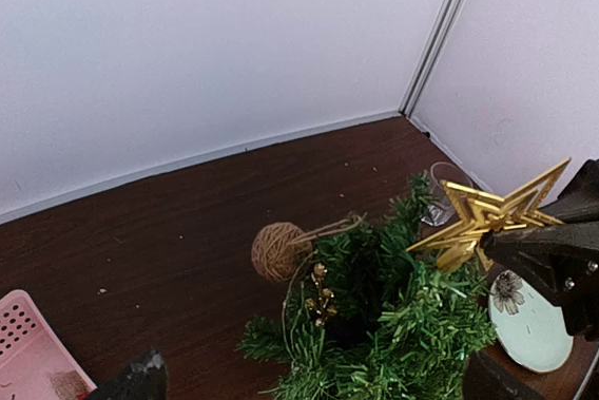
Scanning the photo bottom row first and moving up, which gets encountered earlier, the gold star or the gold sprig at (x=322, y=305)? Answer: The gold sprig
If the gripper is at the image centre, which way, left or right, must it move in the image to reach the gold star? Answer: Right
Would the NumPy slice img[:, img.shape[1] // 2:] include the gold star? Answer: Yes
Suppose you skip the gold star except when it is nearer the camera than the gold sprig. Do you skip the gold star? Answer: No
